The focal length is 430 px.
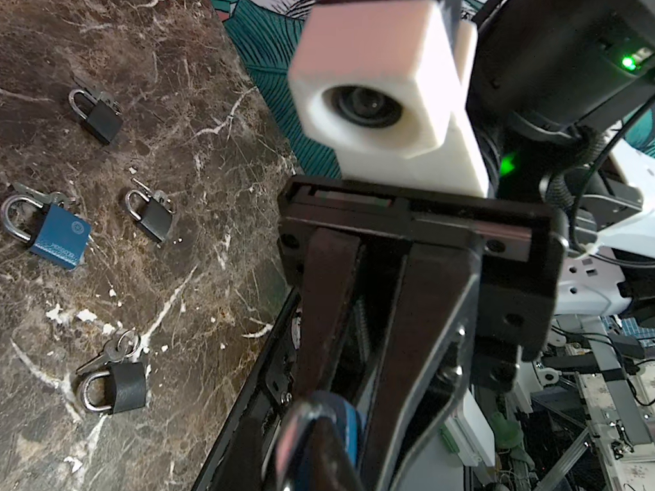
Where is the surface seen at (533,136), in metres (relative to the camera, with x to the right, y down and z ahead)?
(0.087, -0.045, 0.191)

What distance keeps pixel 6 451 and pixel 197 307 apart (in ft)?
0.622

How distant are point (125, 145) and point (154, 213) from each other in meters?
0.071

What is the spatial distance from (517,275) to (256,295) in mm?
387

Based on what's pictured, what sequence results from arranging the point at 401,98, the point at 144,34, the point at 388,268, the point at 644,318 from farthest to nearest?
the point at 144,34
the point at 644,318
the point at 388,268
the point at 401,98

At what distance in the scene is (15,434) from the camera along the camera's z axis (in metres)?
0.264

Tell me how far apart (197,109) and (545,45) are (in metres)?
0.427

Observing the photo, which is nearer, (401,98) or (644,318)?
(401,98)

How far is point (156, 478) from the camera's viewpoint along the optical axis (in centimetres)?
34.3

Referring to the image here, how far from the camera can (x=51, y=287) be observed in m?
0.304

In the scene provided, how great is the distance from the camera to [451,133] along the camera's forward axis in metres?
0.121

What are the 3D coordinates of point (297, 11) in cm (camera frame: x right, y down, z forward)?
(-4.9, -35.2, 65.5)

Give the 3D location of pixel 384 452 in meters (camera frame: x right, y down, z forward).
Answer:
(0.014, 0.050, 0.123)

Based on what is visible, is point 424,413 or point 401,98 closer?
point 401,98

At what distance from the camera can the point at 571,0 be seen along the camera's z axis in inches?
6.32

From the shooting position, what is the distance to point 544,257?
0.152 metres

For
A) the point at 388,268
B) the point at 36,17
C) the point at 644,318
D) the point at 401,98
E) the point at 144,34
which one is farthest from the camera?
the point at 144,34

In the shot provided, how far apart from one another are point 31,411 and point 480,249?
291 mm

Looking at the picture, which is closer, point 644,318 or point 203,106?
point 644,318

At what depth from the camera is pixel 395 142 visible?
0.109 m

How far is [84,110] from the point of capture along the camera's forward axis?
0.361 meters

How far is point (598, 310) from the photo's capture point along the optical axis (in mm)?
426

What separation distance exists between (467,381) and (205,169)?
1.295ft
